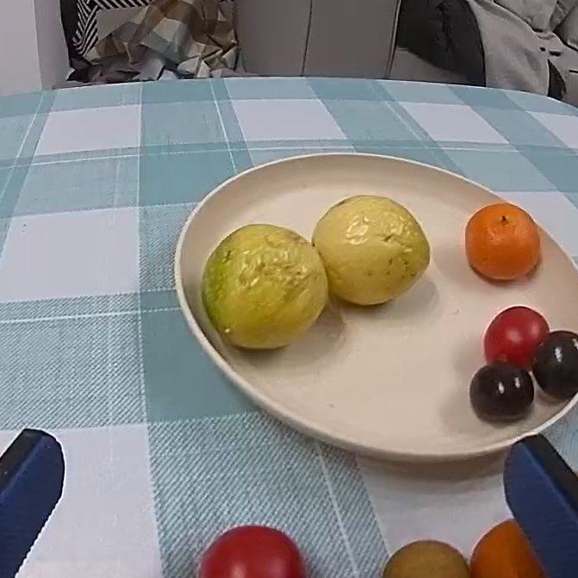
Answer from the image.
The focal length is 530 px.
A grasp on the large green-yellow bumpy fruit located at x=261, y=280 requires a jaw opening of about 4.6 cm.
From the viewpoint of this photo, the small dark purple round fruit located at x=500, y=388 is 18.3 cm away.
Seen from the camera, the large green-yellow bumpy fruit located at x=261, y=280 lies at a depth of 18.6 cm.
